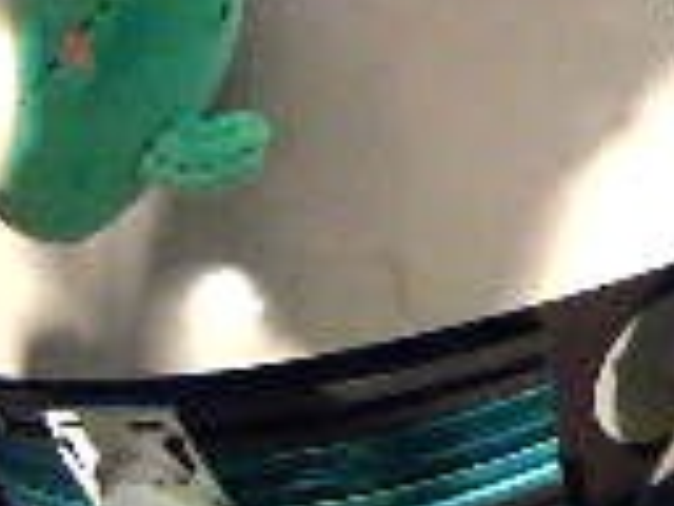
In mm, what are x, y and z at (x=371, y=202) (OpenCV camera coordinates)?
(14, -20, 169)

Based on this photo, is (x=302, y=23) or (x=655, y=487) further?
(x=655, y=487)

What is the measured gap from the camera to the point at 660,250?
0.163 metres

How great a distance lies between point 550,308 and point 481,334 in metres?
0.882

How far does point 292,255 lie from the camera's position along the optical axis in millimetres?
179

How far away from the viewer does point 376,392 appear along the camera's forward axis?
243 millimetres

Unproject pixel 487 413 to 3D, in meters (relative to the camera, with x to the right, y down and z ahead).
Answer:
(0.087, 0.108, 0.245)

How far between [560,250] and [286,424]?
197mm

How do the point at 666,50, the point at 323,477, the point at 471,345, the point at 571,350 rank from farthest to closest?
the point at 571,350 > the point at 323,477 > the point at 471,345 > the point at 666,50

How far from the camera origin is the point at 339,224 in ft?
0.569

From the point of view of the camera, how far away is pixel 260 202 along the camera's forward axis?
174mm

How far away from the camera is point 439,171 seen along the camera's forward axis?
16.3cm

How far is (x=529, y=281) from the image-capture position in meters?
0.174

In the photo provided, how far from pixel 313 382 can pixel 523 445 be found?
149 millimetres

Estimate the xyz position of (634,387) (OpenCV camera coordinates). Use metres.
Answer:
(0.898, 0.498, 1.029)

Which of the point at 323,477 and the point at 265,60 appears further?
the point at 323,477

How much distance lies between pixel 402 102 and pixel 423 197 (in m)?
0.040

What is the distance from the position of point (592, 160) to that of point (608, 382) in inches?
47.56

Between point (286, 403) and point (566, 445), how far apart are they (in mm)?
1275

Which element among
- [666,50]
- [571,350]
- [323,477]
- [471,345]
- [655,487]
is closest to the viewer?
[666,50]

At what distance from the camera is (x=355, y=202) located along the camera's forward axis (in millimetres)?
170

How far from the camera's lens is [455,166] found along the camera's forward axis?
0.161 meters

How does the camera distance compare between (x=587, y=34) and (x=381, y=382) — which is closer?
(x=587, y=34)
